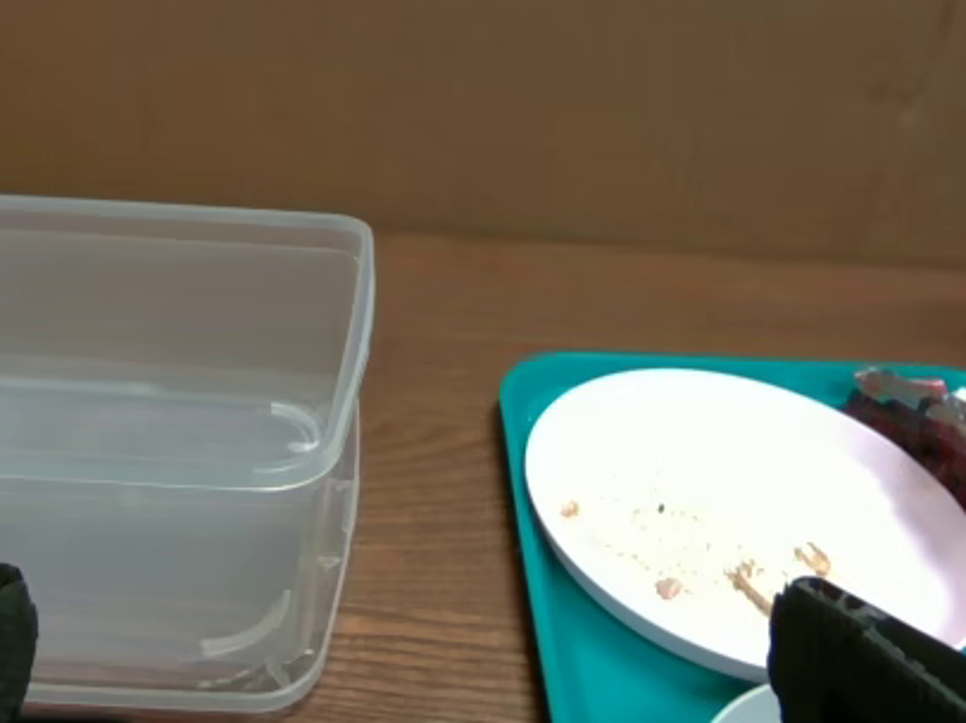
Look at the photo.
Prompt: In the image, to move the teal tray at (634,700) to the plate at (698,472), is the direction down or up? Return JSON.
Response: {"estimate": "up"}

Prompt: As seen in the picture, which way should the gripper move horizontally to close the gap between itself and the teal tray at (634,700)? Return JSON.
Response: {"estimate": "right"}

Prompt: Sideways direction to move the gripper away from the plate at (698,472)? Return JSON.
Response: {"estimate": "left"}

